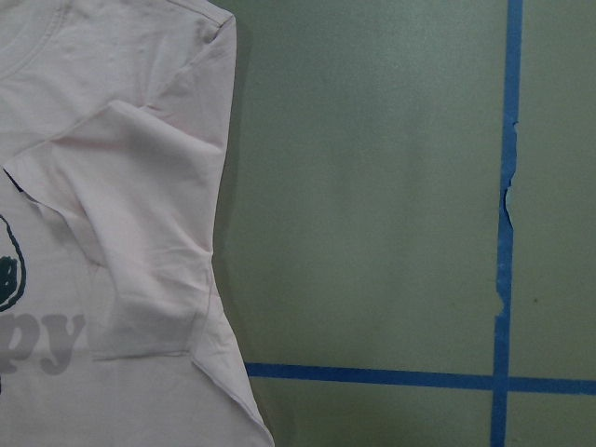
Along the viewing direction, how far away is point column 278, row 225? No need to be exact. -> 30 centimeters.
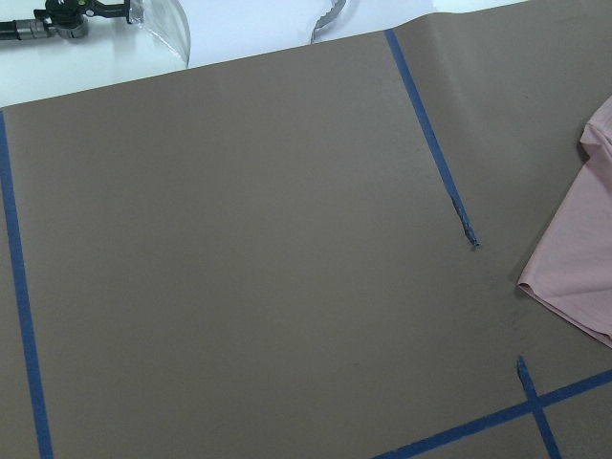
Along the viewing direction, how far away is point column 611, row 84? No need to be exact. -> 49 centimeters.
